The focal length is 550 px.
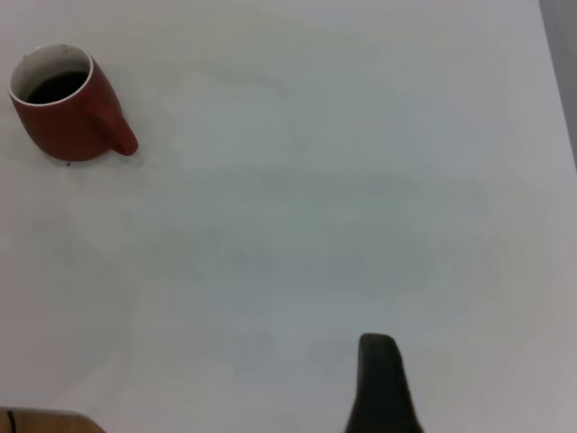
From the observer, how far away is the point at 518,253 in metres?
0.53

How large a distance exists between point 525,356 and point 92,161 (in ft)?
1.50

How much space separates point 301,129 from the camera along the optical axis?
597 millimetres

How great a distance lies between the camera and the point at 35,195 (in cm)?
55.7

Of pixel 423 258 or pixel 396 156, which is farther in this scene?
pixel 396 156

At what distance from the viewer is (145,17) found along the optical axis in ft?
2.23

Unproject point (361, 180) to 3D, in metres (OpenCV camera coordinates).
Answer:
(0.080, -0.042, 0.565)

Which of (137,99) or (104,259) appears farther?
(137,99)

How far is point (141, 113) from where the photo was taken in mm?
606

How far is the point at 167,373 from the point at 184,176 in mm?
202

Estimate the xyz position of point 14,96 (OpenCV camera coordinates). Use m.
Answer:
(-0.253, -0.117, 0.521)

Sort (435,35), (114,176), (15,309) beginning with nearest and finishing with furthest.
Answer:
(15,309) → (114,176) → (435,35)

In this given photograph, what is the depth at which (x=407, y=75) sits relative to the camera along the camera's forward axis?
24.99 inches

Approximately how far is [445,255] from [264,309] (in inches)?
7.10

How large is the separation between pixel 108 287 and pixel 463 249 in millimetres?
336

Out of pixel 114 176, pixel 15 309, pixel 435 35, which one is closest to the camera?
pixel 15 309

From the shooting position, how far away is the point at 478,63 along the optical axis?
64.3cm

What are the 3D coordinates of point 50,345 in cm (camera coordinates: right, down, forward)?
(-20.3, 10.8, 48.3)

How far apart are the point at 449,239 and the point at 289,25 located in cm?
32.9

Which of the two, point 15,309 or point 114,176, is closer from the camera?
point 15,309

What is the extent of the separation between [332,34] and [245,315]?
366mm

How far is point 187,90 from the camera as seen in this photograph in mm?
623

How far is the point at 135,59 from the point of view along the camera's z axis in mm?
645
